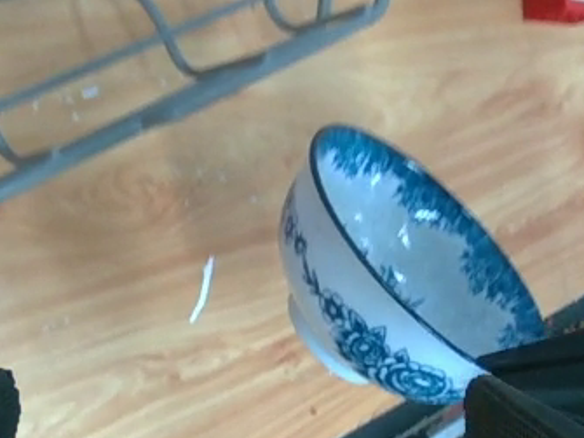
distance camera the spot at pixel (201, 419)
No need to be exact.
About 365 mm.
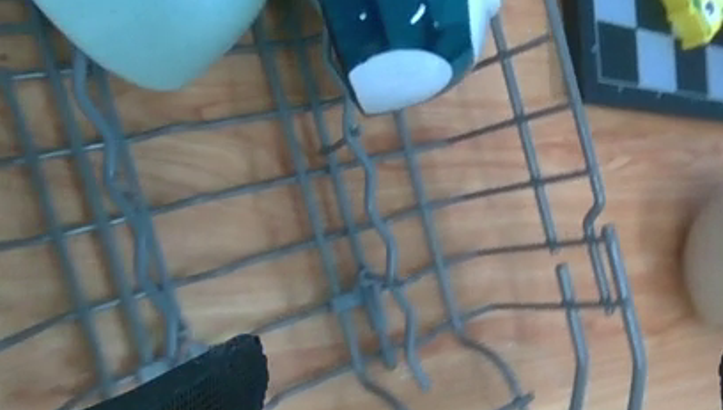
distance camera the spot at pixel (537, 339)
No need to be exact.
About 412 mm.
